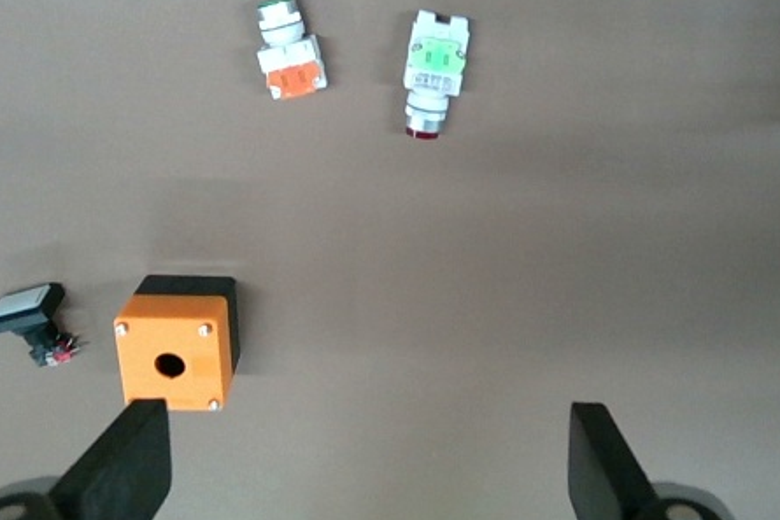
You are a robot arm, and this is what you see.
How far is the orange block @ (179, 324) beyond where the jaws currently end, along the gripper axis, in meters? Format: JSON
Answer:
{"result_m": 0.298}
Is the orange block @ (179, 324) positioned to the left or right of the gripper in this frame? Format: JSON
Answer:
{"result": "left"}
